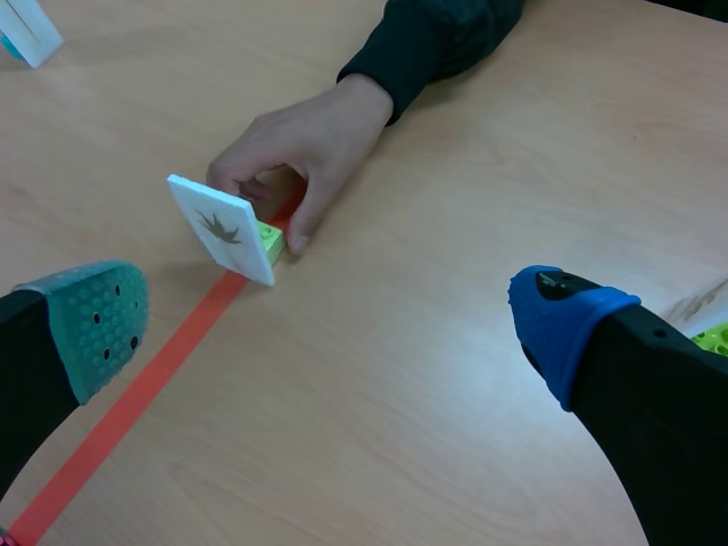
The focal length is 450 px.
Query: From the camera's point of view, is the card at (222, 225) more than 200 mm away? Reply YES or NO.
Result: YES
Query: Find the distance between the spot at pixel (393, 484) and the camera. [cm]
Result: 27.9 cm
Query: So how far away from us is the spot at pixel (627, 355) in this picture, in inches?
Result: 3.0 in
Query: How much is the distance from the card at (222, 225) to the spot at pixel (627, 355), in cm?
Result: 25.8 cm
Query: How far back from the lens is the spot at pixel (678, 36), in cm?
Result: 45.5 cm
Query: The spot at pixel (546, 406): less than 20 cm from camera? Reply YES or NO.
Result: NO
